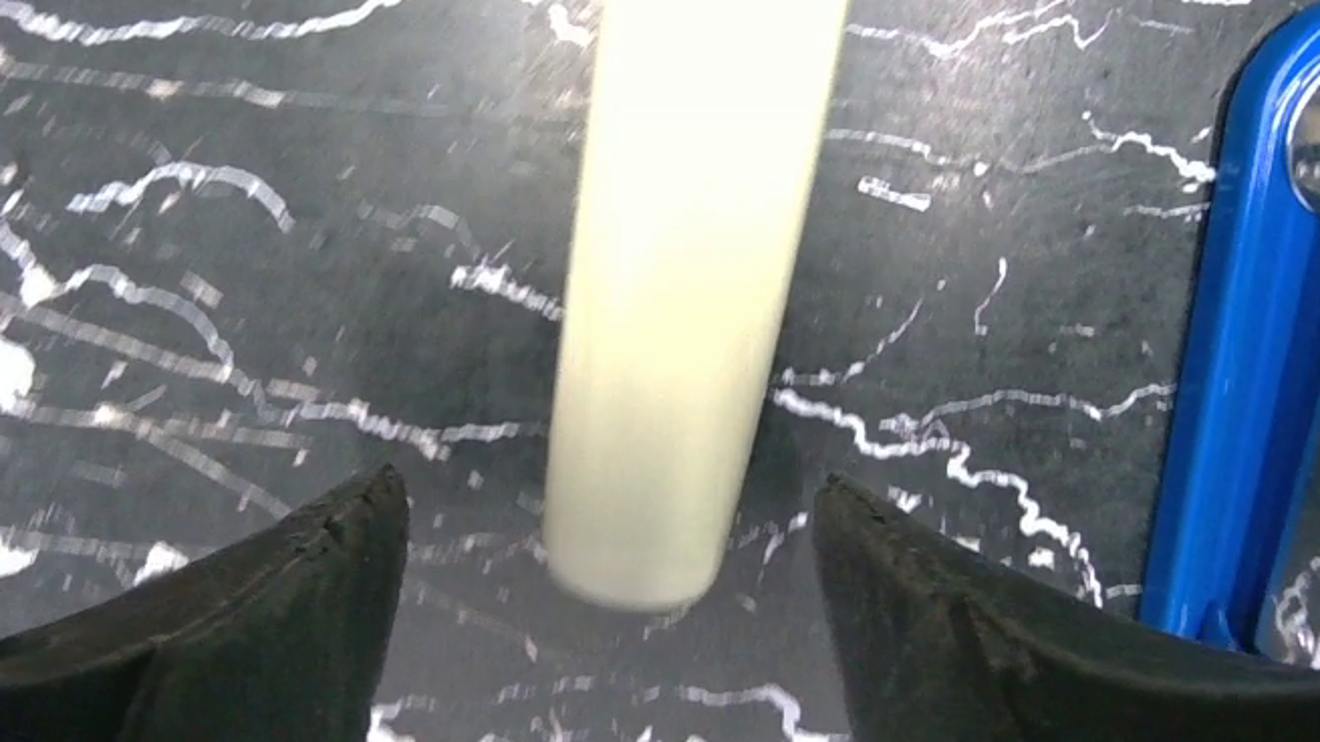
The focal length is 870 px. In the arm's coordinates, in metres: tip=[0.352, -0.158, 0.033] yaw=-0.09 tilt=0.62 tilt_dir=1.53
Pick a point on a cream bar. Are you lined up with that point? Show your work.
Cream bar: pixel (702, 251)
Spot straight below the gripper: (607, 482)
Gap right in the image ≈ 0.013 m
Gap up in the image ≈ 0.043 m
Image right, in the arm's axes = (cos(yaw), sin(yaw)) = (cos(-0.09), sin(-0.09)) = (0.996, -0.090)
Image up, in the arm's axes = (-sin(yaw), cos(yaw)) = (0.090, 0.996)
Move = gap right × image right + gap up × image up = 0.013 × (0.996, -0.090) + 0.043 × (0.090, 0.996) = (0.017, 0.042) m
Target = tip + move = (0.352, -0.158) + (0.017, 0.042) = (0.369, -0.116) m
Distance to move = √(0.017² + 0.042²) = 0.045 m
Lined up (within 0.02 m)? 0.045 ≥ 0.02, so no
